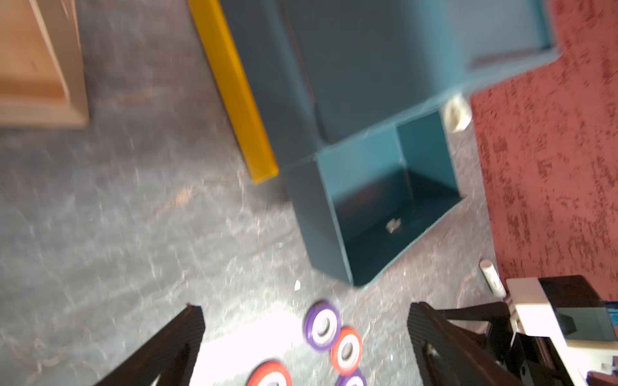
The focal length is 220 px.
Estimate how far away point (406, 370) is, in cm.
36.9
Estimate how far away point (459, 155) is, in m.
0.541
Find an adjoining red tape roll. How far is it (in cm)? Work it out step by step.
Position in the image: (271, 373)
Edges: (253, 373), (289, 373)
Span in the image = 289 - 253 = 36 px
Physical span: about 4.3 cm
Distance from the camera = focal length * physical span / span in the image = 220 * 4.3 / 36 = 26.3 cm
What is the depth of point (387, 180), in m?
0.272
